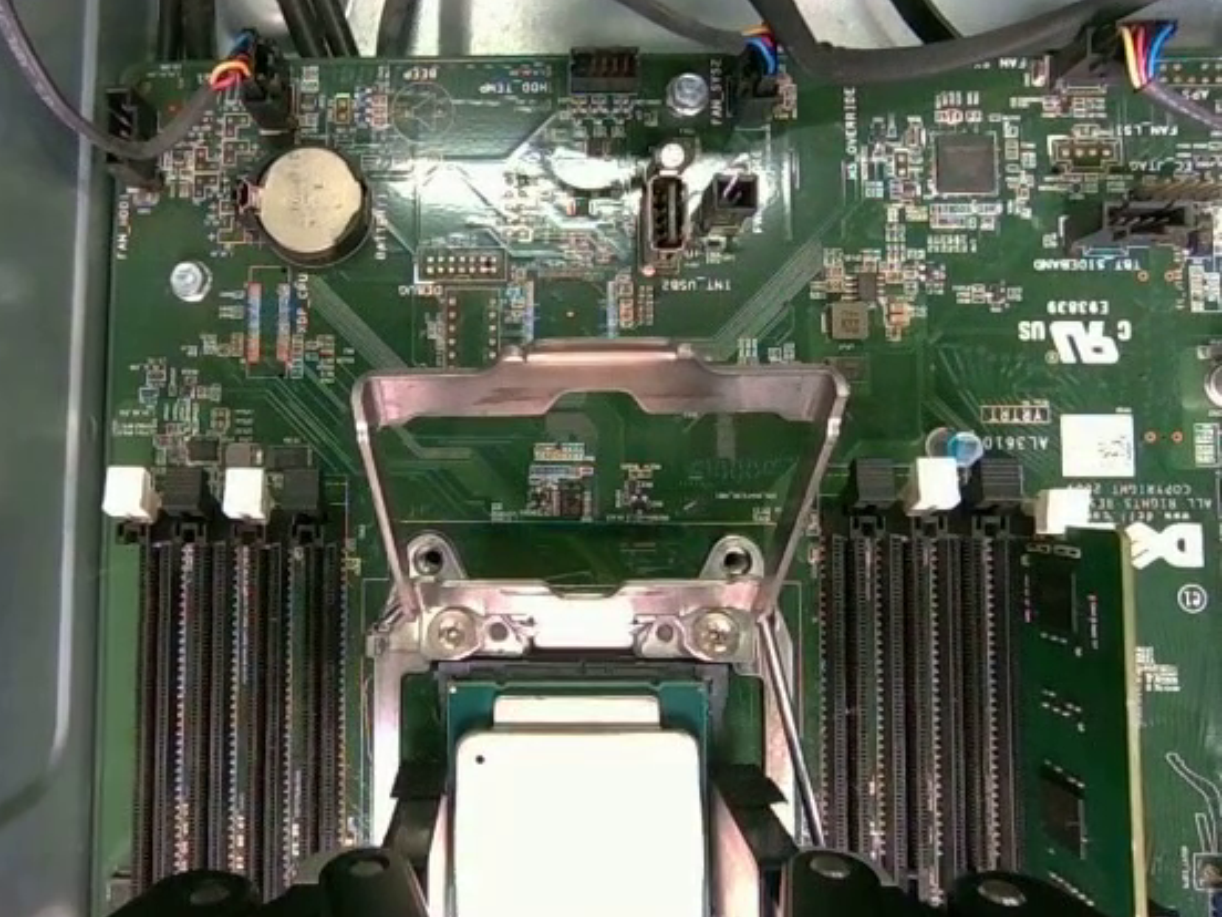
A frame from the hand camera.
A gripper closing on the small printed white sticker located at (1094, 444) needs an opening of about 13 mm.
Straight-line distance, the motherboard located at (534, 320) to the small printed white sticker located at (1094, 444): 105 mm.
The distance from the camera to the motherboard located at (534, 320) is 165 mm.
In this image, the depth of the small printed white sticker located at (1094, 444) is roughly 159 mm.
